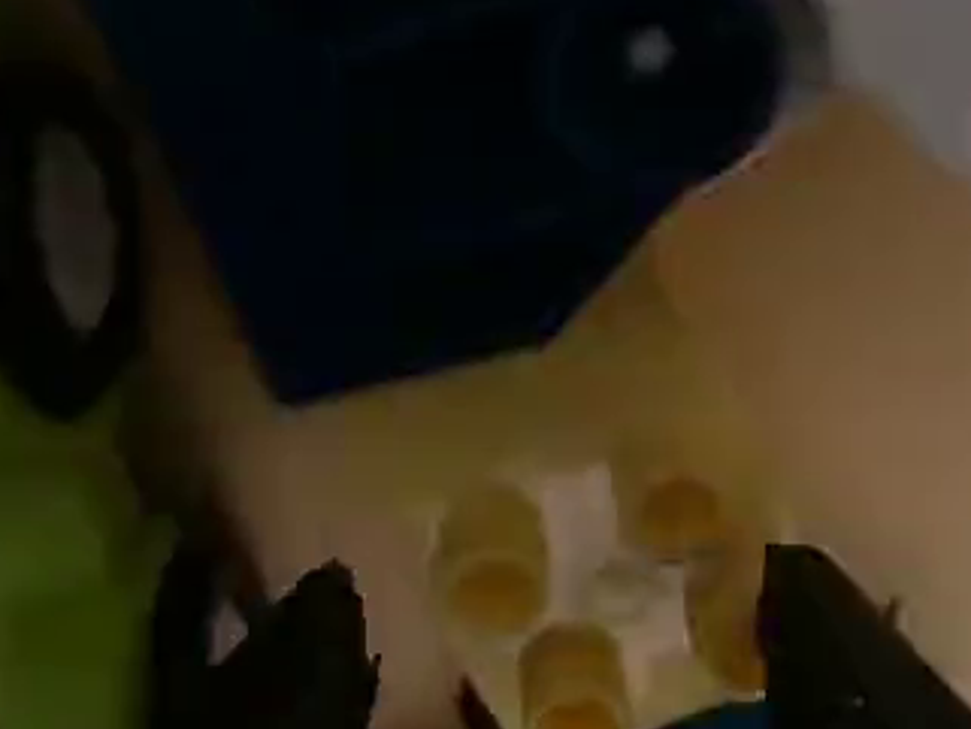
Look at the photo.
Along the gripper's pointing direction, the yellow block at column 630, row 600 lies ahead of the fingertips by 0.6 centimeters.
